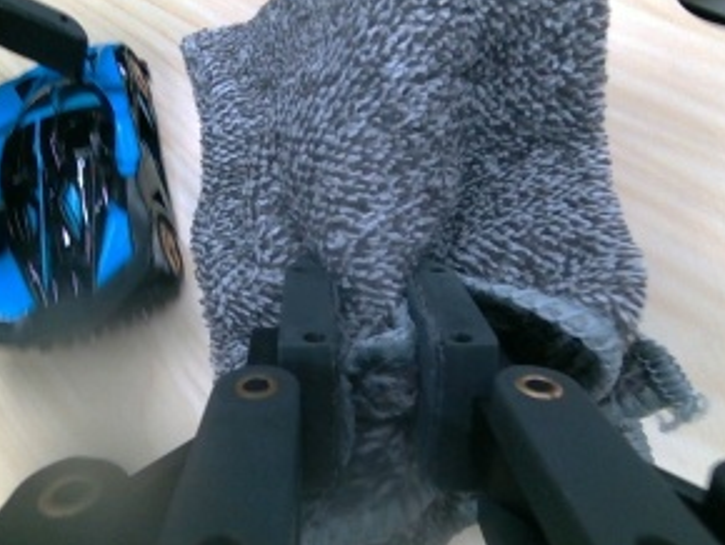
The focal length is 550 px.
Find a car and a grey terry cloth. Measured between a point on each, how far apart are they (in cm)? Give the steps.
Car: at (86, 266), depth ~ 17.1 cm
Grey terry cloth: at (401, 98), depth ~ 7.8 cm
Difference in the image plane ~ 8.8 cm
Depth difference = 17.1 - 7.8 = 9.3 cm
Straight-line distance = sqrt(difference in the image plane**2 + depth difference**2) = sqrt(8.8**2 + 9.3**2) = 12.8 cm
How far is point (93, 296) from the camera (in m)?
0.16
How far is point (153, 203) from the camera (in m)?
0.19
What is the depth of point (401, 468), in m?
0.08
